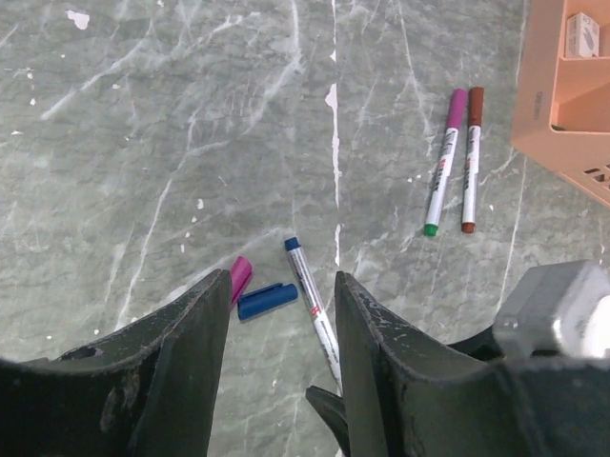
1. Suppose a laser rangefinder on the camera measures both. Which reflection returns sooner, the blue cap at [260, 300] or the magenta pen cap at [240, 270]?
the blue cap
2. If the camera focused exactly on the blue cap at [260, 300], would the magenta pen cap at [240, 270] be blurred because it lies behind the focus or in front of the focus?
behind the focus
